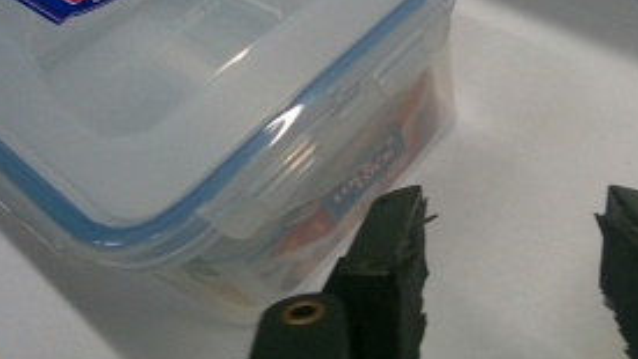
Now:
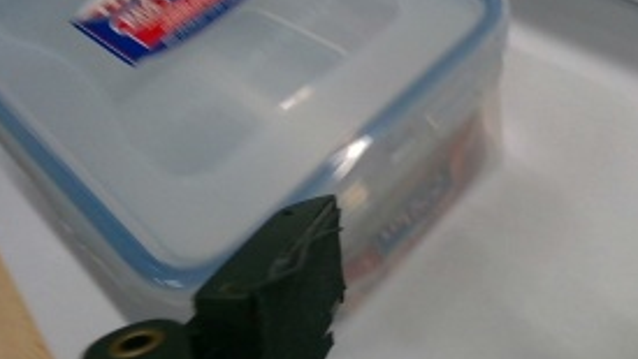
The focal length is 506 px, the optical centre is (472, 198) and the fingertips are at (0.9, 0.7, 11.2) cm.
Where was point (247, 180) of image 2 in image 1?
[187, 140]
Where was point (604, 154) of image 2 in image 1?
[554, 117]
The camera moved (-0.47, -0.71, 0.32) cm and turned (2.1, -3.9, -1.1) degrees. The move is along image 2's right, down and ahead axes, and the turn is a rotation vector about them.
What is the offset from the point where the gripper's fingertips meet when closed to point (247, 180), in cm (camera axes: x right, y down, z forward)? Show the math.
Match in image 1: (187, 140)
Lens distortion: small
Corrected for the turn = (187, 140) rotated by (-2.1, 3.9, 1.1) degrees = (233, 155)
Shift in y = 155 − 180 = -25 px
Pixels from centre = 155 − 198 = -43 px
Depth = (focal length × move down − pixels from centre × move ahead) ÷ shift = (506 × (-0.71) − (-43) × 0.32) ÷ (-25) = (-359.26 − (-13.76)) ÷ (-25) = -345.5 ÷ (-25) = 13.8 cm
Right of the camera = (x − centre x) × depth ÷ focal length = (247 − 472) × 13.8 ÷ 506 = -6.1 cm
Down from the camera = (y − centre y) × depth ÷ focal length = (180 − 198) × 13.8 ÷ 506 = -0.5 cm
From the fingertips = (right, down, depth) − fingertips = (-6.1, -0.5, 13.8) − (0.9, 0.7, 11.2) = (-7.0, -1.2, 2.6) cm
Between the fingers? no
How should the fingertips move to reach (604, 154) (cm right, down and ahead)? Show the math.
Match in image 1: (554, 117)
Lens distortion: small
Corrected for the turn = (554, 117) rotated by (-2.1, 3.9, 1.1) degrees = (591, 137)
Shift in y = 137 − 154 = -17 px
Pixels from centre = 137 − 198 = -61 px
Depth = (focal length × move down − pixels from centre × move ahead) ÷ shift = (506 × (-0.71) − (-61) × 0.32) ÷ (-17) = (-359.26 − (-19.52)) ÷ (-17) = -339.74 ÷ (-17) = 20.0 cm
Right of the camera = (x − centre x) × depth ÷ focal length = (604 − 472) × 20.0 ÷ 506 = 5.2 cm
Down from the camera = (y − centre y) × depth ÷ focal length = (154 − 198) × 20.0 ÷ 506 = -1.7 cm
From the fingertips = (right, down, depth) − fingertips = (5.2, -1.7, 20.0) − (0.9, 0.7, 11.2) = (4.3, -2.4, 8.8) cm
Between the fingers? no
